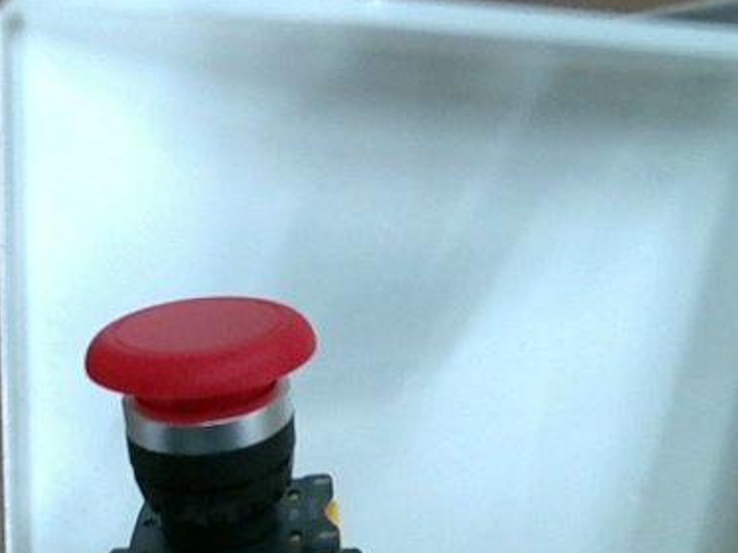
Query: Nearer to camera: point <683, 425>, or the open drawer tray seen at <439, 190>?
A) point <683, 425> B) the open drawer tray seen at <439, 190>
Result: B)
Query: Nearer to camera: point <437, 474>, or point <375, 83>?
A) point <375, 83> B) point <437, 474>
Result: A)
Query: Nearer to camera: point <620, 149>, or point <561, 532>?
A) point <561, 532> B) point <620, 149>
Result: B)
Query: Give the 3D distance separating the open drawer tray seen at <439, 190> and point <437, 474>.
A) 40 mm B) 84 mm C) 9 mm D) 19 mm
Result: B)
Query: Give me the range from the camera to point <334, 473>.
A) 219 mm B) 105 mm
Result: A)
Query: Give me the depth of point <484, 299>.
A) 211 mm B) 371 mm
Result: A)
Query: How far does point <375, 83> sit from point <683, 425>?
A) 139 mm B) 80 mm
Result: A)
